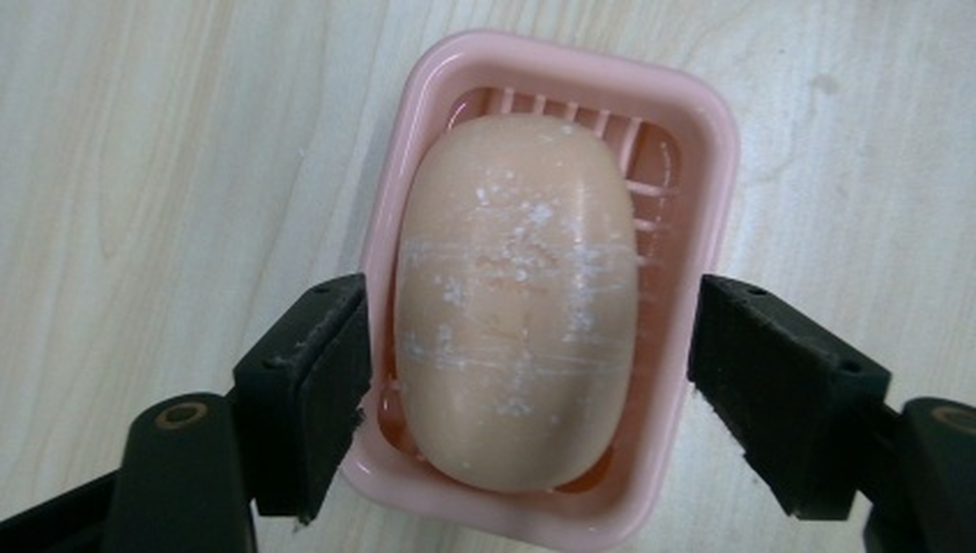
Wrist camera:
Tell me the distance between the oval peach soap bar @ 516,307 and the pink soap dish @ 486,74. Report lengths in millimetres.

63 mm

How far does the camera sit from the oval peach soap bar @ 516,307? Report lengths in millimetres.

111 mm

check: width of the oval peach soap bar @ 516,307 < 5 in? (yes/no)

yes

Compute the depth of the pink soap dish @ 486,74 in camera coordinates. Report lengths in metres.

0.13 m

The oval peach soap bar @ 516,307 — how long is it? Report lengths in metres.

0.09 m

